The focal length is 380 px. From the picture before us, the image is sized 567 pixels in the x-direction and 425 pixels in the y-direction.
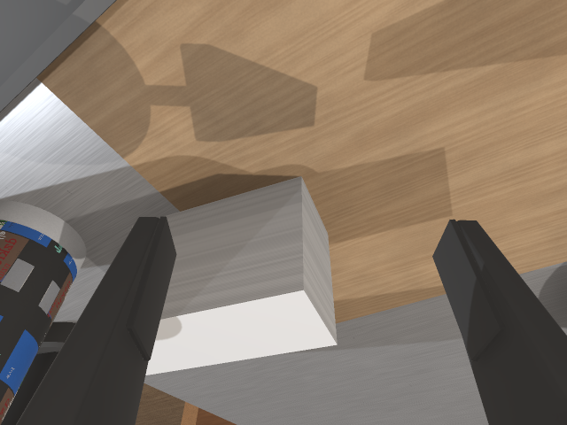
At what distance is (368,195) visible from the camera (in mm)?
207

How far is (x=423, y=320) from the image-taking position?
0.974ft

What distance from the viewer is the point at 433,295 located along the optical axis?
0.272 m

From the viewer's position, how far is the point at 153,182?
204mm

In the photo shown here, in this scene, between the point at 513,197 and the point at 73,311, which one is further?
the point at 73,311

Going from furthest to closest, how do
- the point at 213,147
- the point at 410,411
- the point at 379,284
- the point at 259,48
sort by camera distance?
the point at 410,411 > the point at 379,284 > the point at 213,147 > the point at 259,48

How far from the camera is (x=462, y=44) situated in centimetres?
15.1

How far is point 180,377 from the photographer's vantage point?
1.261 ft

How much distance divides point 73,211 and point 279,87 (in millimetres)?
145

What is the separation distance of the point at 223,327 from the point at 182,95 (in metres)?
0.105

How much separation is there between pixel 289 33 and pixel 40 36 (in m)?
0.098

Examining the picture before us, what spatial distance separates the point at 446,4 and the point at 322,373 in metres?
0.329

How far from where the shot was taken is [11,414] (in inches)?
10.74

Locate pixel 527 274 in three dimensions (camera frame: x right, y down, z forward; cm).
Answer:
(16.4, 4.2, 25.4)

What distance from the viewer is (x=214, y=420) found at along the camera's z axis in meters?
1.445

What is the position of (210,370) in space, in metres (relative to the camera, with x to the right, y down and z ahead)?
(-0.072, 0.156, 0.371)

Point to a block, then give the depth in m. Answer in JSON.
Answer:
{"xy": [246, 281], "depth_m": 0.162}

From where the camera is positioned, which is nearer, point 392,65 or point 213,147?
point 392,65
